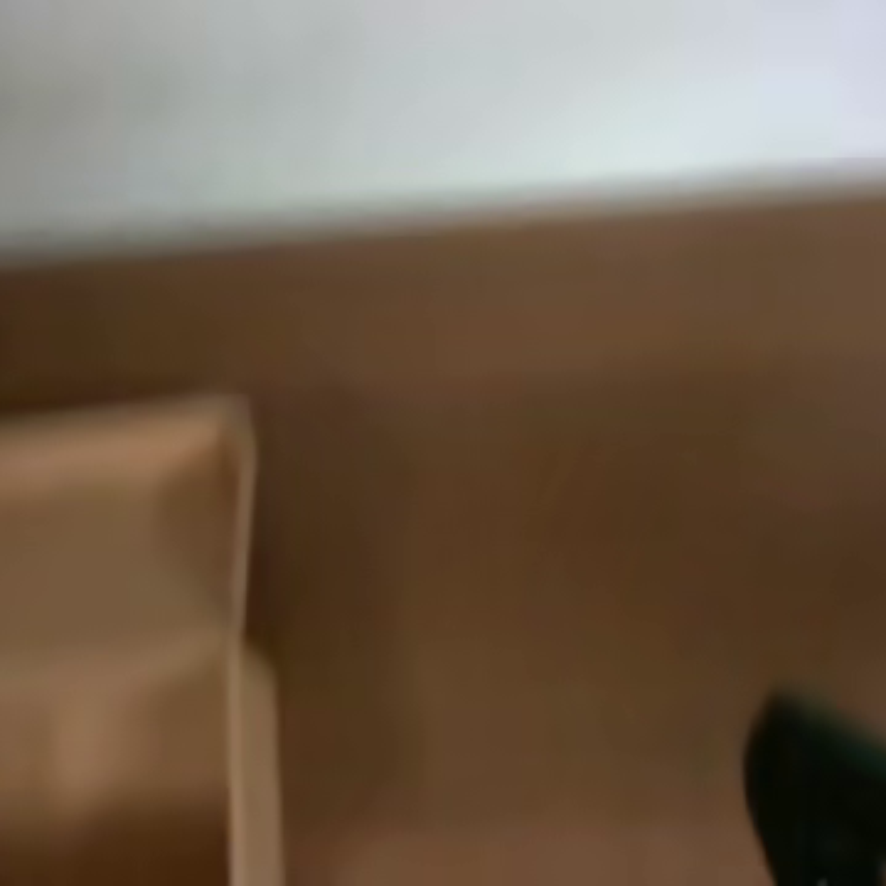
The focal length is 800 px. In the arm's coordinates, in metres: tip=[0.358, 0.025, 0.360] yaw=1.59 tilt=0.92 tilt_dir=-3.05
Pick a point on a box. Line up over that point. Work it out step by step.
Box: at (57, 591)
Where the gripper would land: (424, 815)
Offset right in the image ≈ -0.198 m
Offset up in the image ≈ 0.109 m
Image right, in the arm's axes = (cos(yaw), sin(yaw)) = (cos(1.59), sin(1.59)) = (-0.019, 1.000)
Image up, in the arm's axes = (-sin(yaw), cos(yaw)) = (-1.000, -0.019)
Move = offset right · image right + offset up · image up = -0.198 · (-0.019, 1.000) + 0.109 · (-1.000, -0.019) = (-0.105, -0.200) m
Target = tip + move = (0.358, 0.025) + (-0.105, -0.200) = (0.253, -0.175) m
Length of the move = √((-0.105)² + (-0.200)²) = 0.226 m
Lined up to begin with (within 0.02 m)? 0.226 ≥ 0.02, so no
